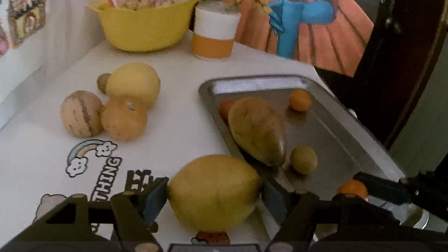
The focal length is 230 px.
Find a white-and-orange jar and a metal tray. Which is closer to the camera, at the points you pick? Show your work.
White-and-orange jar: pixel (215, 35), depth: about 37.8 cm
Metal tray: pixel (335, 135), depth: about 27.4 cm
Depths: 27.4 < 37.8
Answer: metal tray
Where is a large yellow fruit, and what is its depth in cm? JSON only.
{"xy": [215, 192], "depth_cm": 11.4}
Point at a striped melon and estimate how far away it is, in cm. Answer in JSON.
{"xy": [80, 113], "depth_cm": 19.1}
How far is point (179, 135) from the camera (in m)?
0.24
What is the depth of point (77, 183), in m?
0.17
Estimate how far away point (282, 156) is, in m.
0.21
